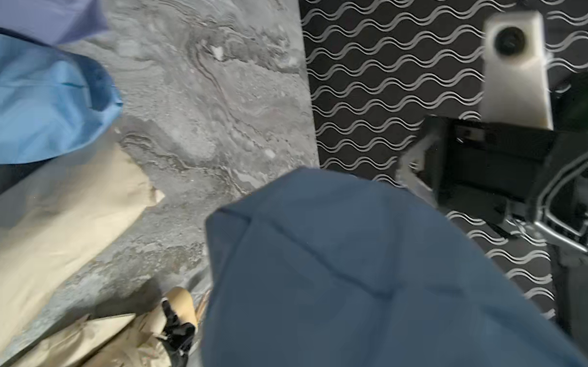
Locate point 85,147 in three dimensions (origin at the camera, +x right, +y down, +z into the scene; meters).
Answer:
(-0.143, -0.027, 0.260)

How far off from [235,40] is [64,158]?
289 millimetres

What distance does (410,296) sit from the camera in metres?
0.09

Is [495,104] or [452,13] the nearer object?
[495,104]

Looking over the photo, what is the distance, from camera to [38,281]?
9.17 inches

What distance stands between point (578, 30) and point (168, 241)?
2.392 feet

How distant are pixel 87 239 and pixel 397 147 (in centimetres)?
59.8

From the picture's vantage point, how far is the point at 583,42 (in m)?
0.49

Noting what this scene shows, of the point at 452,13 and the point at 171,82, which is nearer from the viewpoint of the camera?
the point at 171,82

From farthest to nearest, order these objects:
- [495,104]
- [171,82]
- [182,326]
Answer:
[171,82], [182,326], [495,104]

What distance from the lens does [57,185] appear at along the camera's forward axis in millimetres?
243

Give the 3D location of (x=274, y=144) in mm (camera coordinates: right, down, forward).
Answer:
(-31, -66, 577)

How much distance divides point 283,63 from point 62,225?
450mm

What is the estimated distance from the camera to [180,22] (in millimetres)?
380

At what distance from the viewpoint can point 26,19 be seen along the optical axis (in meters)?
0.22

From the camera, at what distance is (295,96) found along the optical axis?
0.65 m

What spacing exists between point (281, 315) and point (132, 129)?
0.959 ft

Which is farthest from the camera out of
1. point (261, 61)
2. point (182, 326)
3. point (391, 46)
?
point (391, 46)

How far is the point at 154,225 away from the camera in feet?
1.20

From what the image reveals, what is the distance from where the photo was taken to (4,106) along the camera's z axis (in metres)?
0.21

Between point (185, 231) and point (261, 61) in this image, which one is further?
point (261, 61)

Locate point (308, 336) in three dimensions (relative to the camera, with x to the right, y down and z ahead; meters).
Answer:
(0.005, 0.035, 0.089)

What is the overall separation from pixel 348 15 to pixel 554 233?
2.013ft
